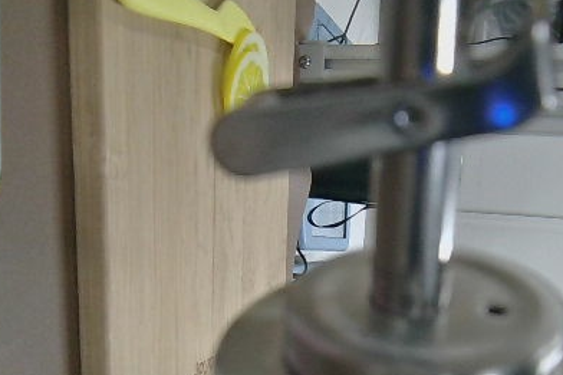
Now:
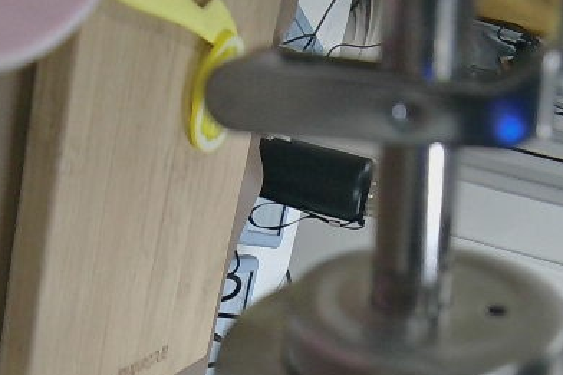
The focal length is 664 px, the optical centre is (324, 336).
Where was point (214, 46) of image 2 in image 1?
[234, 45]
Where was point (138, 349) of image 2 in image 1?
[212, 344]
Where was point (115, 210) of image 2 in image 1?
[165, 209]
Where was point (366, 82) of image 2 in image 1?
moved
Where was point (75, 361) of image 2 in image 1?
[151, 355]
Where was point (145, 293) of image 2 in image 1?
[209, 289]
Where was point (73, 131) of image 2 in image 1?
[112, 136]
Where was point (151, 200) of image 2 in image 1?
[199, 198]
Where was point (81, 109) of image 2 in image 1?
[115, 116]
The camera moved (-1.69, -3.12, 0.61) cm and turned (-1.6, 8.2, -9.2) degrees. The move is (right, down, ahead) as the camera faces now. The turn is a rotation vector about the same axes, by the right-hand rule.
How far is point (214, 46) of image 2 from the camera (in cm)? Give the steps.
Match in image 1: (234, 45)
Lens distortion: small
Corrected for the turn = (234, 45) rotated by (1.6, -8.2, 9.2) degrees = (185, -4)
Shift in y = -4 - 46 = -50 px
Pixels from centre = -4 - 336 = -340 px
Depth = (focal length * move down - pixels from centre * move ahead) / shift = (664 * (-3.12) - (-340) * 0.61) / (-50) = (-2071.68 - (-207.4)) / (-50) = -1864.28 / (-50) = 37.3 cm
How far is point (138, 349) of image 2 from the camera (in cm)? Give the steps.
Match in image 1: (212, 344)
Lens distortion: small
Corrected for the turn = (212, 344) rotated by (1.6, -8.2, 9.2) degrees = (113, 299)
Shift in y = 299 - 349 = -50 px
Pixels from centre = 299 - 336 = -37 px
Depth = (focal length * move down - pixels from centre * move ahead) / shift = (664 * (-3.12) - (-37) * 0.61) / (-50) = (-2071.68 - (-22.57)) / (-50) = -2049.11 / (-50) = 41.0 cm
